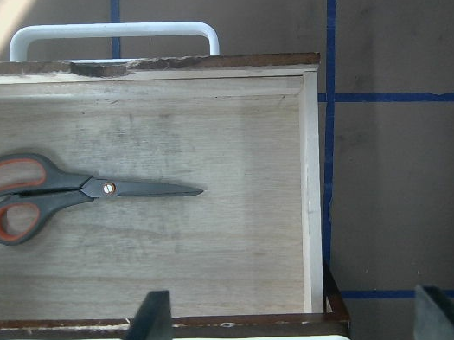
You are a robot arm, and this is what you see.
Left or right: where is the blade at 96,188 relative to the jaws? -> left
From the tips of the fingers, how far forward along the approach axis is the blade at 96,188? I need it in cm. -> 18 cm
